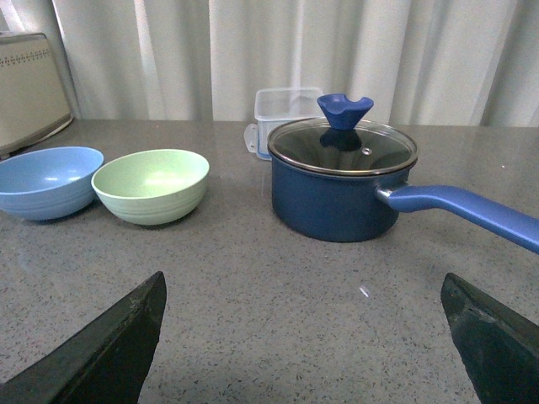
In the gripper's forward direction, the gap from the tips to the green bowl @ column 152, row 187 measures 0.32 metres.
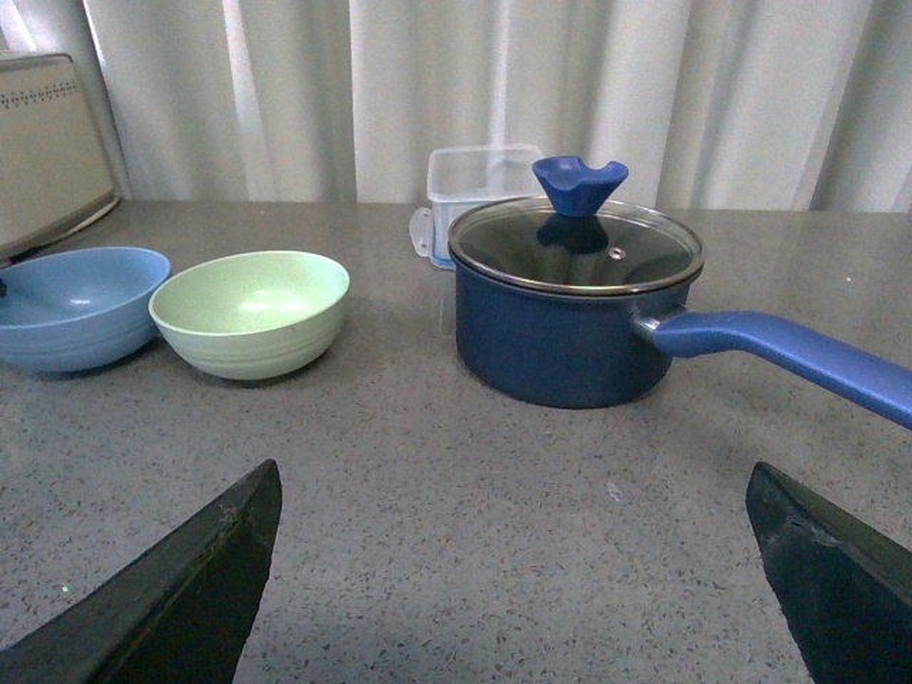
In the gripper's forward direction, the gap from the tips to the blue bowl @ column 61, row 327 measures 0.24 metres.
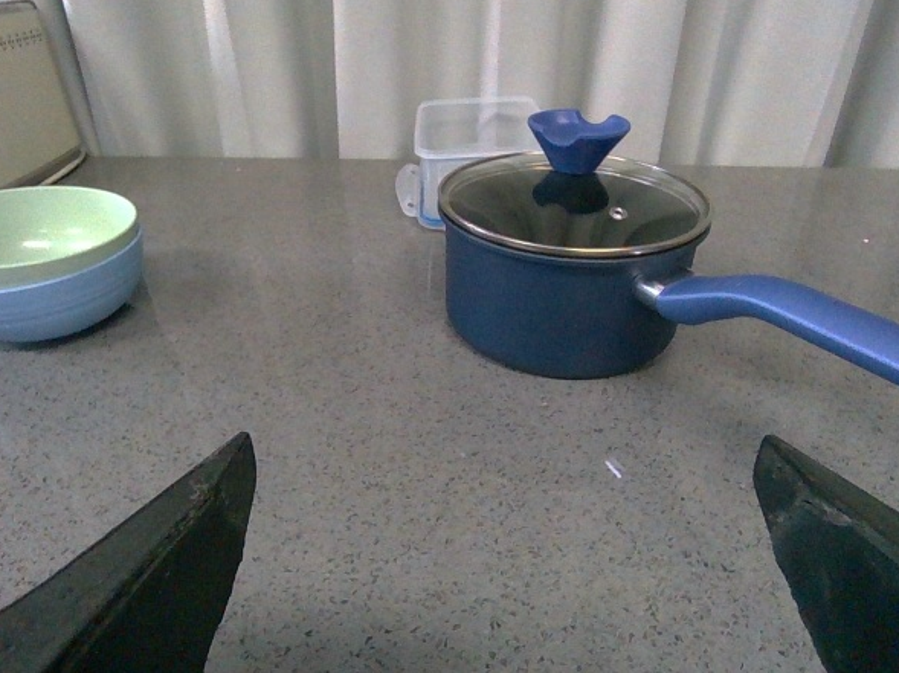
In the gripper's forward direction, the gap from the tips to the long blue handle measures 0.12 metres.
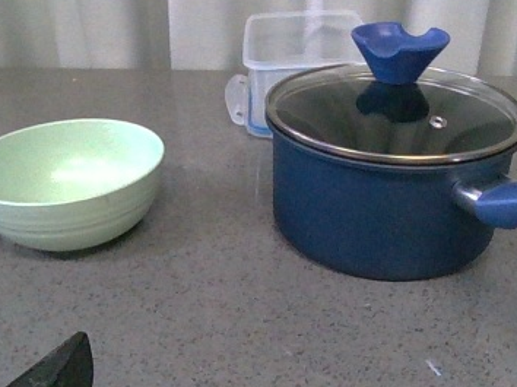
In the gripper's forward direction, the gap from the tips to the green bowl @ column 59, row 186 measures 0.32 metres.
